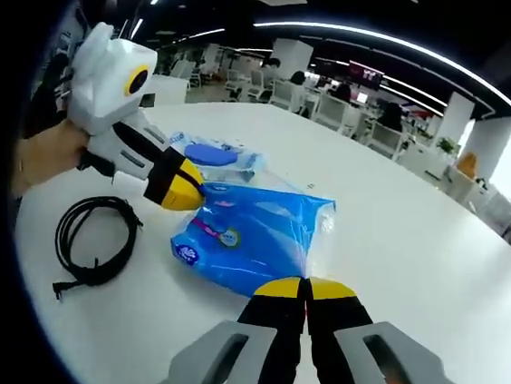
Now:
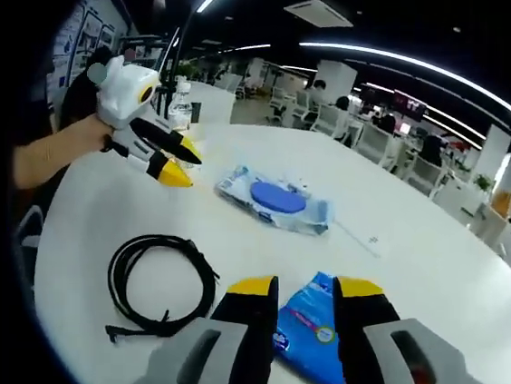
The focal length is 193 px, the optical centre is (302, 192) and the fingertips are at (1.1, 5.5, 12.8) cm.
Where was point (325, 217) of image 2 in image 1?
[252, 164]
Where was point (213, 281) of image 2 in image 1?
[135, 229]
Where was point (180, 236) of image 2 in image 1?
[118, 196]
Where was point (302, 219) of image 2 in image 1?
[229, 168]
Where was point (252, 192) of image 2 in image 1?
[186, 153]
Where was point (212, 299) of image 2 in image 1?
[133, 243]
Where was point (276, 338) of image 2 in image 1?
[186, 253]
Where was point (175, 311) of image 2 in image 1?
[103, 258]
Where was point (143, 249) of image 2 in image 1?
[88, 210]
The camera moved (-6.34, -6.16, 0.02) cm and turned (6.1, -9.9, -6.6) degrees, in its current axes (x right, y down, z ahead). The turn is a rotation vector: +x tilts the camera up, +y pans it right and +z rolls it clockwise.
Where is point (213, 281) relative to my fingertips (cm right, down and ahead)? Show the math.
Match in image 1: (135, 229)
Lens distortion: too large to triangulate
Estimated depth ~ 17.7 cm
Right of the camera ~ -9.7 cm
Down from the camera ~ 9.8 cm
From the fingertips = (right, down, depth) - fingertips = (-9.7, 9.8, 17.7) - (1.1, 5.5, 12.8) = (-10.8, 4.3, 4.9) cm
Between the fingers? no
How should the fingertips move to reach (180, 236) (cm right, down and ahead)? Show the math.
Match in image 1: (118, 196)
Lens distortion: too large to triangulate
Estimated depth ~ 22.6 cm
Right of the camera ~ -17.1 cm
Down from the camera ~ 6.2 cm
From the fingertips = (right, down, depth) - fingertips = (-17.1, 6.2, 22.6) - (1.1, 5.5, 12.8) = (-18.2, 0.7, 9.8) cm
Between the fingers? no
